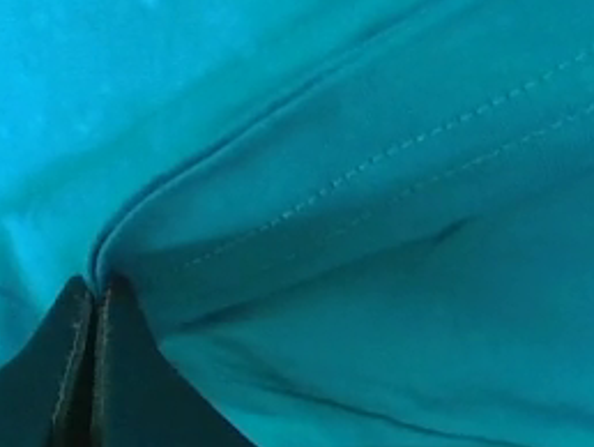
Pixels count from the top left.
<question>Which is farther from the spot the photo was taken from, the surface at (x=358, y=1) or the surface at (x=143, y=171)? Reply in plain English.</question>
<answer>My answer is the surface at (x=143, y=171).</answer>
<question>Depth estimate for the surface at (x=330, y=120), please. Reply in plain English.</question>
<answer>The camera is 152 mm from the surface at (x=330, y=120).</answer>
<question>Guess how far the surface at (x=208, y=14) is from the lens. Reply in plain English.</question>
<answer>The depth is 154 mm.</answer>
